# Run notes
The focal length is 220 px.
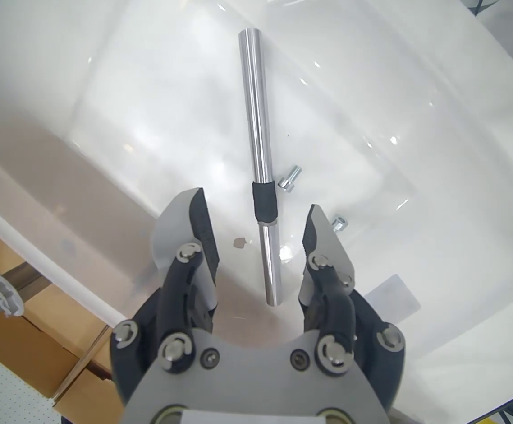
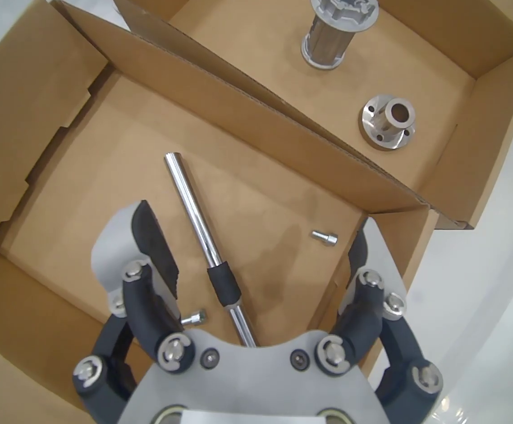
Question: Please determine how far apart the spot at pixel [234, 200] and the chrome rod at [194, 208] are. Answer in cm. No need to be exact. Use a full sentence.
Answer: distance from the spot at pixel [234, 200] to the chrome rod at [194, 208] is roughly 4 cm

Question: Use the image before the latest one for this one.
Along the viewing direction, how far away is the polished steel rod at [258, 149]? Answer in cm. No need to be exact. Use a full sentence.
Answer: The depth of the polished steel rod at [258, 149] is 17 cm.

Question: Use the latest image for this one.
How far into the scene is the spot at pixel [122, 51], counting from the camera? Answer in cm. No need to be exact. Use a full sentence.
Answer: The spot at pixel [122, 51] lies at roughly 16 cm from the camera.

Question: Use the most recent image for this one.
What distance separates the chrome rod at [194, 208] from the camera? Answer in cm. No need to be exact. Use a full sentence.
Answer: The chrome rod at [194, 208] lies at roughly 18 cm from the camera.

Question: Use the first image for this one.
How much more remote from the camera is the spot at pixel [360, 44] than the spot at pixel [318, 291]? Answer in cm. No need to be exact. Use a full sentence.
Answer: Along the optical axis, the spot at pixel [360, 44] lies beyond the spot at pixel [318, 291] by 6 cm.

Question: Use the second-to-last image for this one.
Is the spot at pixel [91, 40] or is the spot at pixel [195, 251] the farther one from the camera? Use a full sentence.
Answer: Comparing the spot at pixel [195, 251] and the spot at pixel [91, 40], the more distant object is the spot at pixel [91, 40].

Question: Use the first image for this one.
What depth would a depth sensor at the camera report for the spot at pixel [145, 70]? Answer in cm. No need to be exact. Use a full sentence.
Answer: The z-distance from the camera to the spot at pixel [145, 70] is 16 cm.

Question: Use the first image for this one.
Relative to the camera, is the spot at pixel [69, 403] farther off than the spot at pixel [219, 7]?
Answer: yes

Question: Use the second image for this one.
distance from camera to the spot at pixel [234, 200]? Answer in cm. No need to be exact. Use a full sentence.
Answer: The distance from the camera to the spot at pixel [234, 200] is 20 cm.

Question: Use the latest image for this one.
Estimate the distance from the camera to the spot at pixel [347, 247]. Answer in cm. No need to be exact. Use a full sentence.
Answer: Judging by eye, the spot at pixel [347, 247] is 21 cm from the camera.

